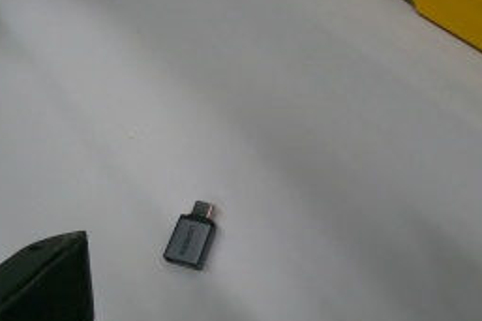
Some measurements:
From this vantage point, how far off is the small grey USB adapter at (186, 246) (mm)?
Approximately 152 mm.
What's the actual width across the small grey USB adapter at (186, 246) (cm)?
Approximately 1.5 cm.
